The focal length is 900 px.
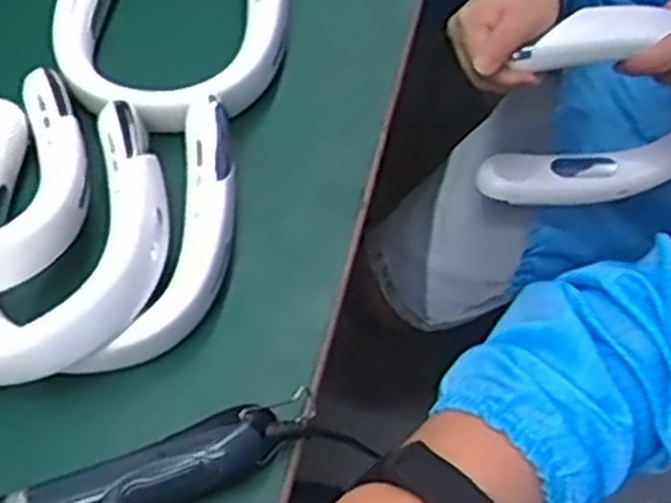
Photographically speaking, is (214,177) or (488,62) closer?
(214,177)

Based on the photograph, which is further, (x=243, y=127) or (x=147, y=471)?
(x=243, y=127)

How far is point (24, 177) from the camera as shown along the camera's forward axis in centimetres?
66.5

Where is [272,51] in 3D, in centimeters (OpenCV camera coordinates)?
(-5.1, -16.0, 71.9)

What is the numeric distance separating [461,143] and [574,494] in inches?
26.86

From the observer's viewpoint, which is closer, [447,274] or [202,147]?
[202,147]

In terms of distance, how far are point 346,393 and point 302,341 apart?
2.867ft

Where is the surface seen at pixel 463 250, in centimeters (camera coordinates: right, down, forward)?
(13.4, -0.1, 95.7)

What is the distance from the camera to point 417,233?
972 millimetres

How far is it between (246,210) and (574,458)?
1.114 feet

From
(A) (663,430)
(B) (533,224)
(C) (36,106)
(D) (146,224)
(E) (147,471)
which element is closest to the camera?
(A) (663,430)

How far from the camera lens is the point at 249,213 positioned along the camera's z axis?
2.174 feet

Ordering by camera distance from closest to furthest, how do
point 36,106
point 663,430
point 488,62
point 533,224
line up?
point 663,430, point 36,106, point 488,62, point 533,224

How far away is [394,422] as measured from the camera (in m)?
1.496

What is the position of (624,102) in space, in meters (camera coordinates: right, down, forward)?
(0.282, -0.146, 0.893)

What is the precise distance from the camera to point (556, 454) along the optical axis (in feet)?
1.290

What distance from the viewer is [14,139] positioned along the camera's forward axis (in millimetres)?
660

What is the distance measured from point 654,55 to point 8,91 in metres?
0.522

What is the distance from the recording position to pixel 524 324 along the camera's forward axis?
42.3 centimetres

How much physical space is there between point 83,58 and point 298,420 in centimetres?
34.3

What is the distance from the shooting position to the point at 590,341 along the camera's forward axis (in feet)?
1.334

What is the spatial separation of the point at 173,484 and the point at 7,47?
1.318 feet

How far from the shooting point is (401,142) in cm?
111.5
